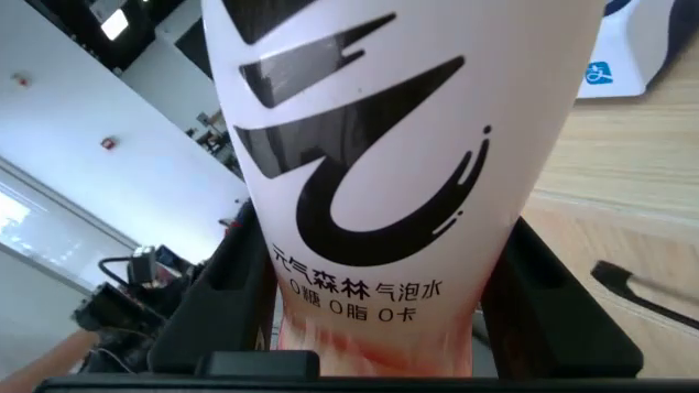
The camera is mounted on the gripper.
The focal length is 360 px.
So how far away from us is the point at <481, 145> in this picture? Give it in centimeters. Leave out the unit. 5.8
So how far away from us is the point at <286, 110> in this picture? Give it in centimeters. Leave out the unit. 5.7
So how far away from us is the point at <224, 62> in this picture? Give it in centimeters. Leave out the unit. 5.9
So how far away from us is the point at <367, 331> in this picture? Give it in centimeters. Leave out the unit. 8.2
So how far away from us is the point at <590, 317> in this picture? Give it in centimeters. Leave out the unit. 7.2
So how far away from us is the point at <388, 133> in this picture? Give it in centimeters. Leave out the unit. 5.6
Is the point at <225, 47> more distant from the camera than 10 cm? No
